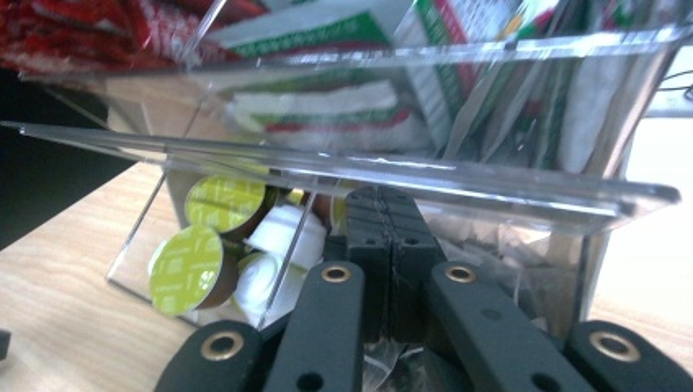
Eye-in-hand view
Do you think point (675, 173) or point (376, 365) is closer to the camera?
point (376, 365)

From this vantage point, how far off is point (223, 108) in inches? A rough figure will do.
around 6 in

How much more remote from the camera is point (610, 245) than point (518, 46) in inches? A rough figure will do.
around 8 in

Work out how far point (223, 108) is from point (675, 173). Measure in inches. A rough figure will do.
around 15 in

What's the depth of point (116, 209) in this frame in inches? A rough figure will do.
around 18 in

Give the depth of point (149, 226) relative to the camera. Measure in inches. A rough figure will do.
around 17 in

